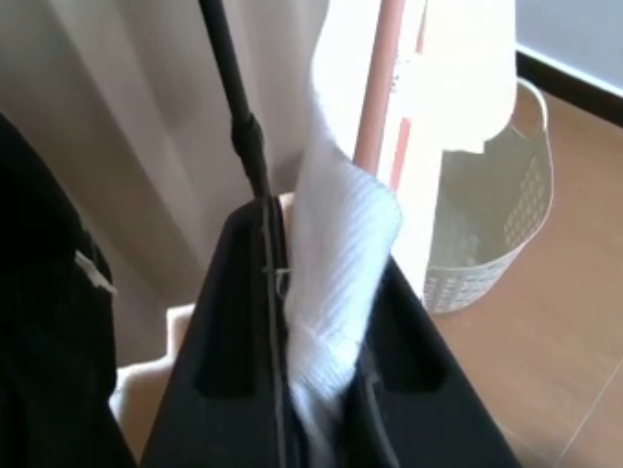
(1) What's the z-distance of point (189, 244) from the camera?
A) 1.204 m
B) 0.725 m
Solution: A
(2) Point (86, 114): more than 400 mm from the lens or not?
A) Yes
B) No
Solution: A
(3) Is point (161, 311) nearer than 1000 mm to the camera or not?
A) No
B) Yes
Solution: A
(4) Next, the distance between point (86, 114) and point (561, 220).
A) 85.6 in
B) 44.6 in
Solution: B
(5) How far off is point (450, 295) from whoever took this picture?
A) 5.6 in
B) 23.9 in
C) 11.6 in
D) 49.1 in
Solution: D
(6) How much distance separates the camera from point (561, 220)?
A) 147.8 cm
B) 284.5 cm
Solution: A
